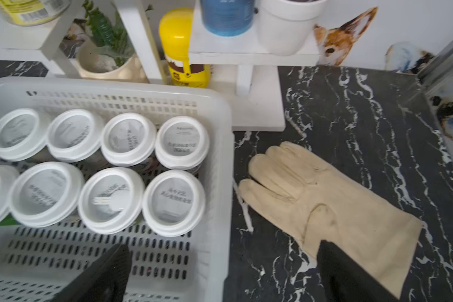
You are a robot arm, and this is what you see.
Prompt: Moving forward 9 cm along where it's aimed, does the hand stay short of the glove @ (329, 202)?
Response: Yes

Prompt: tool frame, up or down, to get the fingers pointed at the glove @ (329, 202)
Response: Move the gripper down.

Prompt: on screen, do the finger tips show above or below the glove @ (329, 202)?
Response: The finger tips appear below the glove @ (329, 202) in the camera image.

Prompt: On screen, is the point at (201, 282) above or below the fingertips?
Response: In the photo, the point at (201, 282) is below the fingertips.

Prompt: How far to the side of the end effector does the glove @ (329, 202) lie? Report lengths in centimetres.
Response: It's 15.9 cm to the right.

